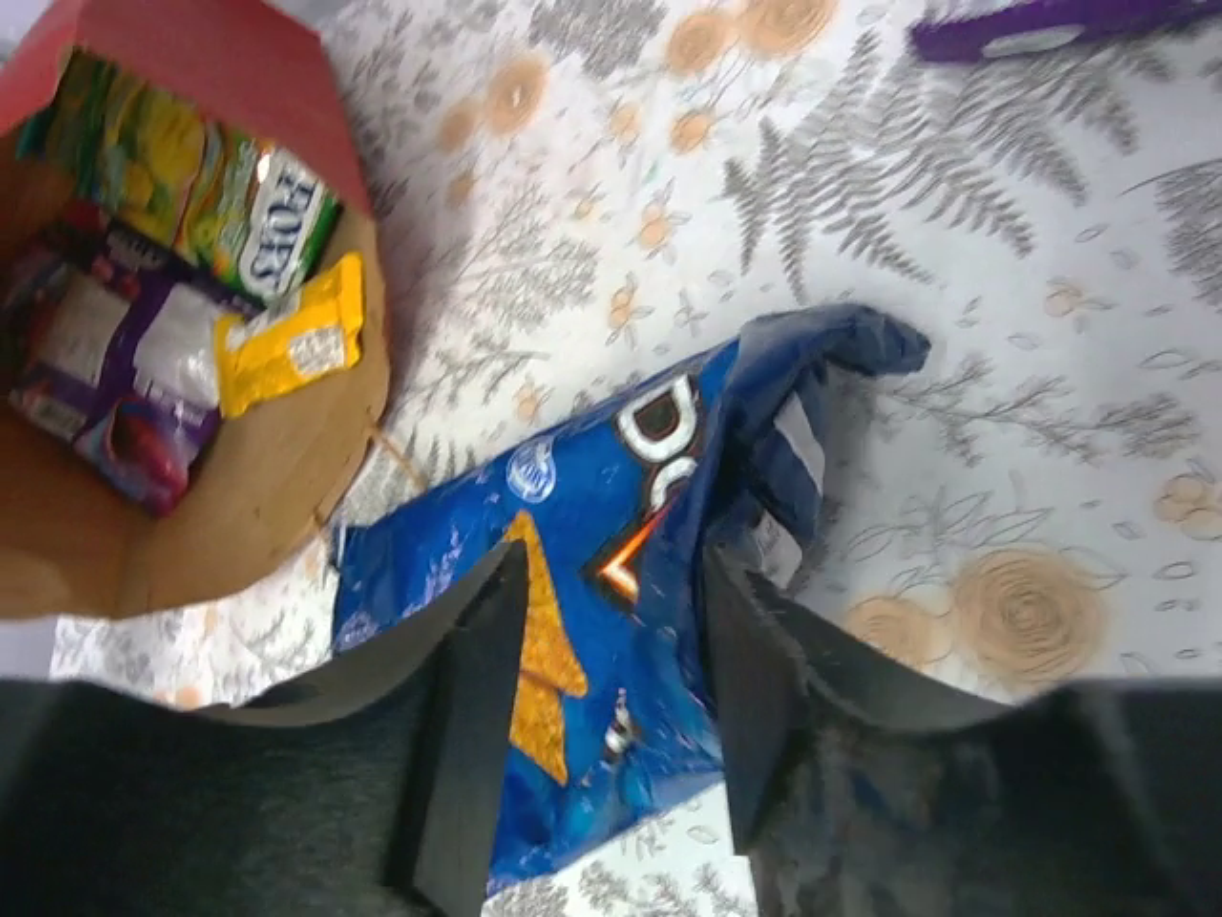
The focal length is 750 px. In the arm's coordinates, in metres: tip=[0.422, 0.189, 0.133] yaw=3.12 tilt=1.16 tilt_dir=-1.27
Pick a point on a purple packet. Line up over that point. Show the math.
Purple packet: pixel (961, 29)
Where the gripper would land: (834, 569)
Gap right in the picture ≈ 0.058 m
Gap up in the picture ≈ 0.156 m
Picture right, in the arm's axes = (cos(yaw), sin(yaw)) = (cos(3.12), sin(3.12)) = (-1.000, 0.022)
Picture up, in the arm's axes = (-sin(yaw), cos(yaw)) = (-0.022, -1.000)
Move = gap right * picture right + gap up * picture up = 0.058 * (-1.000, 0.022) + 0.156 * (-0.022, -1.000) = (-0.061, -0.155) m
Target = tip + move = (0.422, 0.189) + (-0.061, -0.155) = (0.361, 0.034) m
Length of the move = sqrt((-0.061)^2 + (-0.155)^2) = 0.167 m
Lined up already (within 0.02 m)? 0.167 >= 0.02, so no
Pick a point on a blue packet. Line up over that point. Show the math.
Blue packet: pixel (613, 610)
Where the gripper would land: (834, 569)
Gap right in the picture ≈ -0.071 m
Gap up in the picture ≈ -0.015 m
Picture right, in the arm's axes = (cos(yaw), sin(yaw)) = (cos(3.12), sin(3.12)) = (-1.000, 0.022)
Picture up, in the arm's axes = (-sin(yaw), cos(yaw)) = (-0.022, -1.000)
Move = gap right * picture right + gap up * picture up = -0.071 * (-1.000, 0.022) + (-0.015) * (-0.022, -1.000) = (0.071, 0.013) m
Target = tip + move = (0.422, 0.189) + (0.071, 0.013) = (0.493, 0.202) m
Length of the move = sqrt(0.071^2 + 0.013^2) = 0.072 m
Lined up already (within 0.02 m)? 0.072 >= 0.02, so no
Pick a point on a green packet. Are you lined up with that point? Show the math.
Green packet: pixel (214, 191)
Where the gripper would land: (834, 569)
Gap right in the picture ≈ -0.331 m
Gap up in the picture ≈ 0.219 m
Picture right, in the arm's axes = (cos(yaw), sin(yaw)) = (cos(3.12), sin(3.12)) = (-1.000, 0.022)
Picture up, in the arm's axes = (-sin(yaw), cos(yaw)) = (-0.022, -1.000)
Move = gap right * picture right + gap up * picture up = -0.331 * (-1.000, 0.022) + 0.219 * (-0.022, -1.000) = (0.326, -0.226) m
Target = tip + move = (0.422, 0.189) + (0.326, -0.226) = (0.748, -0.037) m
Length of the move = sqrt(0.326^2 + (-0.226)^2) = 0.397 m
Lined up (within 0.02 m)? 0.397 >= 0.02, so no
